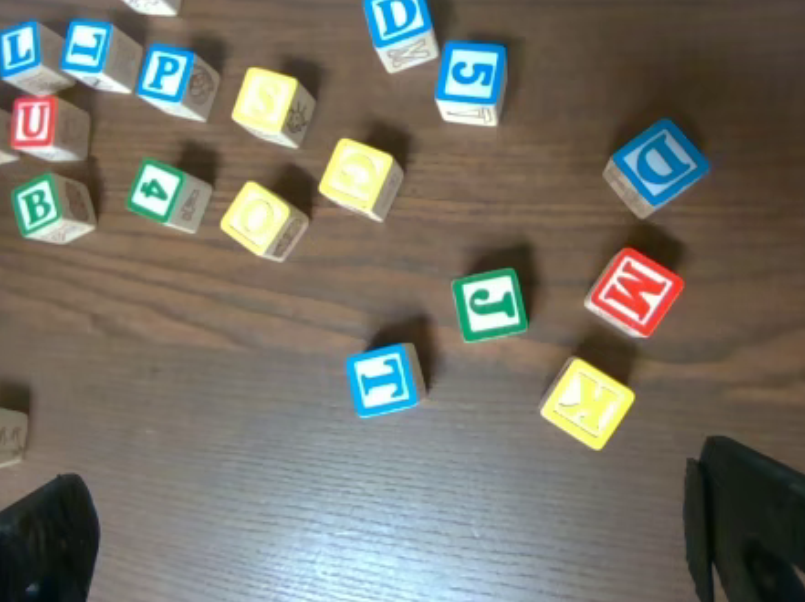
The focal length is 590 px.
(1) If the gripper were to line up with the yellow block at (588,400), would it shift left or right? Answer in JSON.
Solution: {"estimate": "right"}
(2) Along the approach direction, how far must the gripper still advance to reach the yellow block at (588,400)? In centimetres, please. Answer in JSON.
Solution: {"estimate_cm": 14.5}
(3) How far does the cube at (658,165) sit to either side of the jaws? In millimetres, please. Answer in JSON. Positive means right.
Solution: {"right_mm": 124}
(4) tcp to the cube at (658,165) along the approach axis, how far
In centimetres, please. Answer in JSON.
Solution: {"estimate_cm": 18.9}
